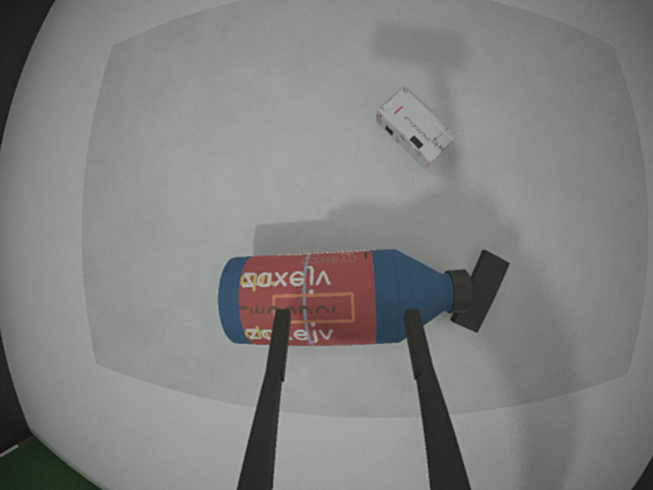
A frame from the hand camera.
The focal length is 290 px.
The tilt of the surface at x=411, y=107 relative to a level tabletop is 0 deg.
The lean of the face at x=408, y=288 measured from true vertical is 54 deg.
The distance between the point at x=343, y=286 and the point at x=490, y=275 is 126 millimeters.
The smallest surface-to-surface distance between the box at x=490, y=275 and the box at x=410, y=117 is 80 millimeters.
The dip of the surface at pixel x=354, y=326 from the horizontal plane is 19 deg.
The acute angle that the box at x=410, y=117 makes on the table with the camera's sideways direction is 46 deg.
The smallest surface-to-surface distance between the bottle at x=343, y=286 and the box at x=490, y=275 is 14 millimeters.
